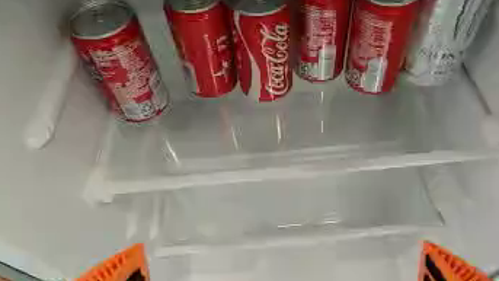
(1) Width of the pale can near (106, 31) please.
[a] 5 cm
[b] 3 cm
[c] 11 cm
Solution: a
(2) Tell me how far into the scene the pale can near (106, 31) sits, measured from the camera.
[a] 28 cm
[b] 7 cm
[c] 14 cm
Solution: a
